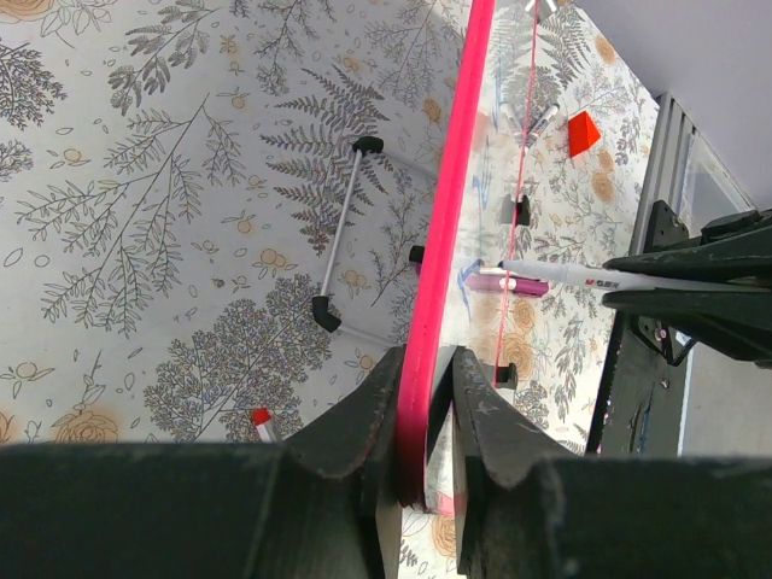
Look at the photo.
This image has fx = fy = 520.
If the end effector travels 0.4 meters straight along where it's pointed, does it stop short of the metal rod at <358, 156>? Write 1 for yes and 0 for no.
0

I need the distance between the fingertips and the white marker at <607, 280>.
approximately 0.119 meters

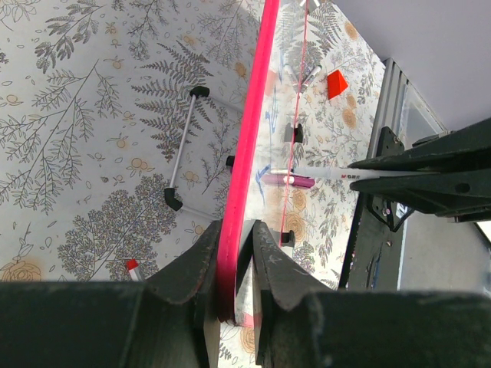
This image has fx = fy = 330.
If the end effector travels 0.09 meters straight along where it's pointed, does it stop short of the metal rod at <186, 128>? Write 1 for yes and 0 for no.
1

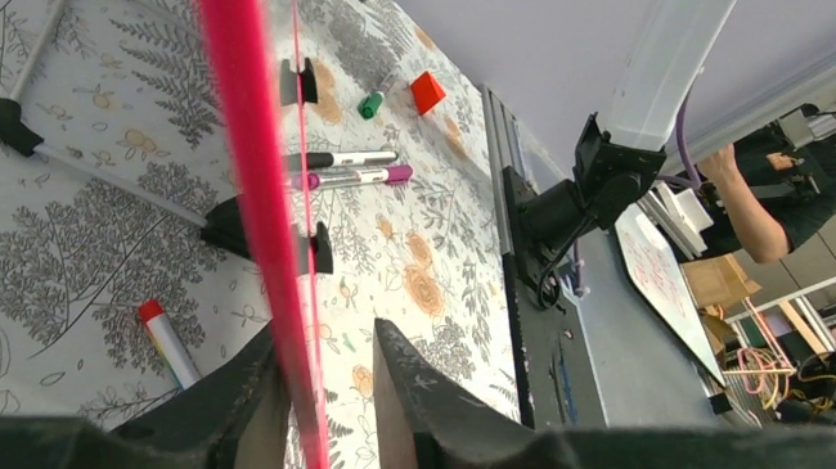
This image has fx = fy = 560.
If the end effector travels 0.7 meters straight along where it's pointed, does it stop short of the green cap at <368, 107>? Write 1 for yes and 0 for no.
0

